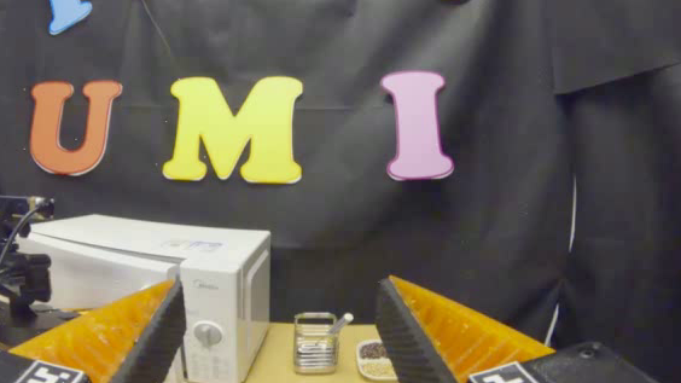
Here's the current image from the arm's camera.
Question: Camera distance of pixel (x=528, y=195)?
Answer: About 94.6 cm.

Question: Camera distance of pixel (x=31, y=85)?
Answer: About 84.1 cm.

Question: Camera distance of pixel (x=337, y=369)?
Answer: About 61.9 cm.

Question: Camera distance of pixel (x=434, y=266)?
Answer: About 95.6 cm.

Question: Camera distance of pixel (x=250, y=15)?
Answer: About 93.2 cm.

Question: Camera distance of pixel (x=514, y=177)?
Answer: About 94.8 cm.

